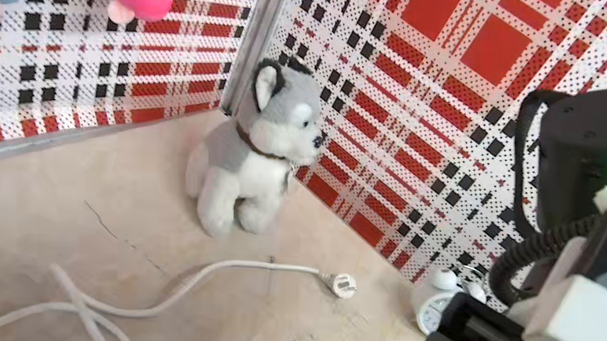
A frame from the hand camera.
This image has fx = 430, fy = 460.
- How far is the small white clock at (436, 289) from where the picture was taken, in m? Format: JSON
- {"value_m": 0.609}
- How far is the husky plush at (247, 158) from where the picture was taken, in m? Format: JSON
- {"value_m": 0.560}
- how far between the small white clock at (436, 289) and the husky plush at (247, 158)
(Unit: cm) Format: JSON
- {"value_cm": 31.9}
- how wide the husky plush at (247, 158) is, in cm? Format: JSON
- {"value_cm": 11.4}
